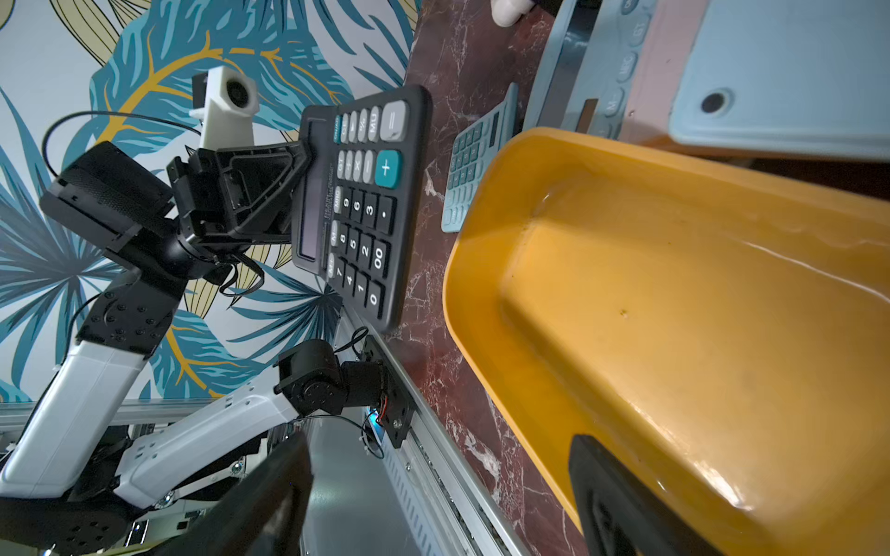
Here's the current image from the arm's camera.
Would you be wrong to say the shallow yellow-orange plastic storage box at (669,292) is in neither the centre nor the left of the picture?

No.

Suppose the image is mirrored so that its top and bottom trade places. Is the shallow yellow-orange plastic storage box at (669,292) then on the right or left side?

Right.

